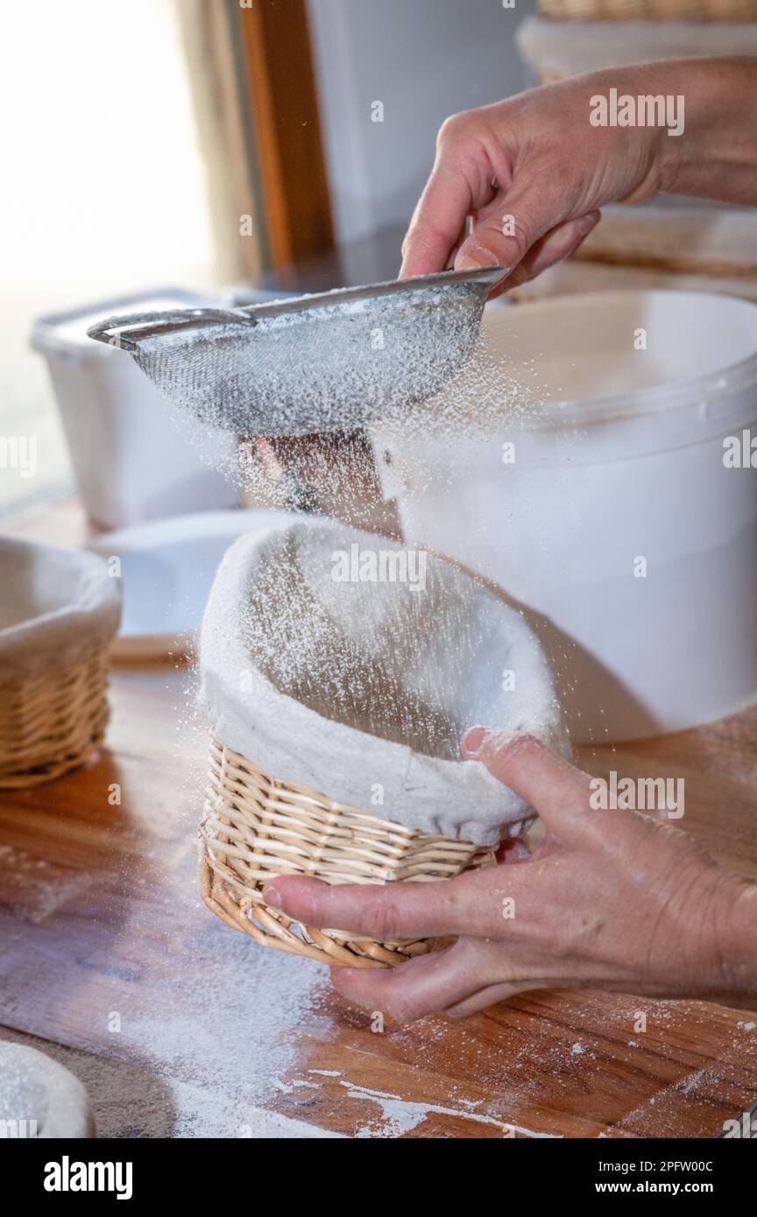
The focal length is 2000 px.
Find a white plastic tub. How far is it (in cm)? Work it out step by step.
Location: (128, 424)
Edge pixels: (67, 314), (177, 514)
Size in the image = sqrt((177 - 67)^2 + (514 - 314)^2) = 228 px
True size: about 17.1 cm
Distance from the camera = focal length * true size / size in the image = 2000 * 17.1 / 228 = 150.0 cm
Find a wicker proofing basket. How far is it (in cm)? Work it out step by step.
Location: (314, 849)
Edge pixels: (200, 827), (490, 864)
Size in the image = sqrt((490 - 200)^2 + (864 - 827)^2) = 292 px
True size: about 12.5 cm
Distance from the camera = focal length * true size / size in the image = 2000 * 12.5 / 292 = 85.6 cm
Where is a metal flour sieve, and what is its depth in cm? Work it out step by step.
Location: (310, 355)
Edge pixels: (91, 336), (475, 333)
Size in the image = sqrt((475 - 91)^2 + (336 - 333)^2) = 384 px
True size: about 16.3 cm
Distance from the camera = focal length * true size / size in the image = 2000 * 16.3 / 384 = 84.9 cm
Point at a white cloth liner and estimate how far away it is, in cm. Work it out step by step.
Location: (386, 634)
Edge pixels: (211, 594), (565, 751)
Size in the image = sqrt((565 - 211)^2 + (751 - 594)^2) = 387 px
True size: about 17.7 cm
Distance from the camera = focal length * true size / size in the image = 2000 * 17.7 / 387 = 91.5 cm
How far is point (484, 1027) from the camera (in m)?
0.894
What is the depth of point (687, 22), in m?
1.303
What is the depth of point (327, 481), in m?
0.908
